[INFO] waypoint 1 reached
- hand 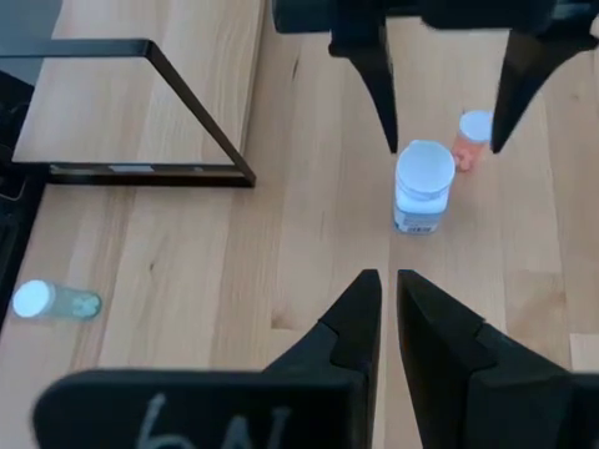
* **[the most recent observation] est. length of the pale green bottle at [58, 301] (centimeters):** 6.4
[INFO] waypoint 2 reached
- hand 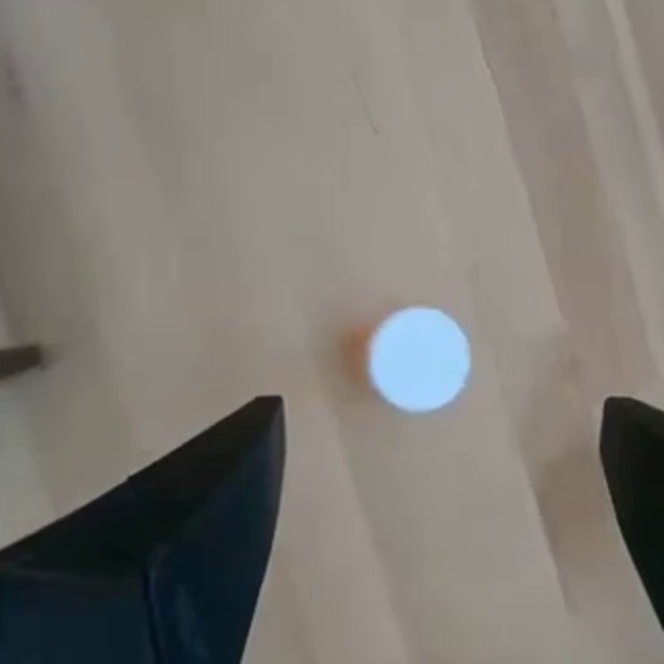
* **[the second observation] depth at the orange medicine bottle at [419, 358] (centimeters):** 28.9
